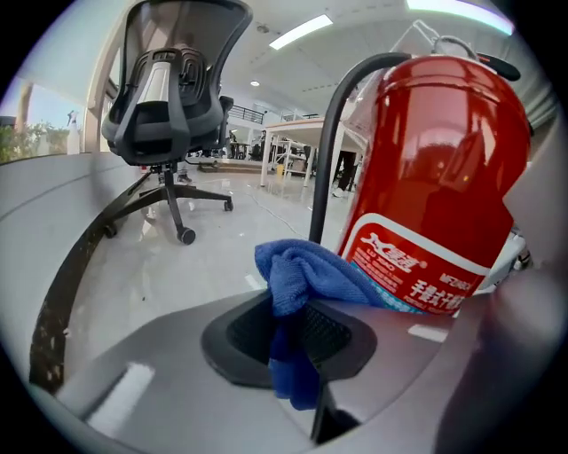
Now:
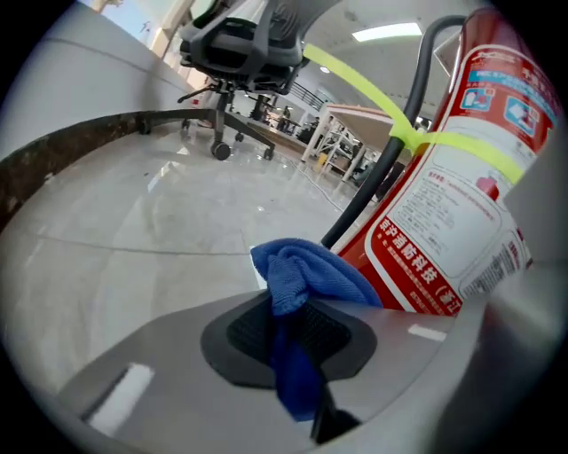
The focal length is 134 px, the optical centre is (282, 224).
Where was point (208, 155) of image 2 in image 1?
[178, 243]
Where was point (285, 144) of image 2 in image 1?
[241, 170]
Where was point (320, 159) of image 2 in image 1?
[278, 170]
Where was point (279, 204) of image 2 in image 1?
[253, 272]
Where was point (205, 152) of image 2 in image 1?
[174, 238]
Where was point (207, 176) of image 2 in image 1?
[189, 275]
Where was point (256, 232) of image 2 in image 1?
hidden
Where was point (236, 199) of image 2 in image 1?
[220, 290]
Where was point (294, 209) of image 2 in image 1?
hidden
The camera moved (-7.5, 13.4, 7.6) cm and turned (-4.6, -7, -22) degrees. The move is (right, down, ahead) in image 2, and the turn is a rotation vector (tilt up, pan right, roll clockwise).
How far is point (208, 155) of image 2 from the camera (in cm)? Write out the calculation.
Same point in image 1: (178, 243)
Lens distortion: too large to triangulate
Estimated depth ≈ 40.9 cm
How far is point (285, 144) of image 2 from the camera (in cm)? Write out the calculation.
Same point in image 1: (241, 170)
Lens distortion: too large to triangulate
Estimated depth ≈ 282.0 cm
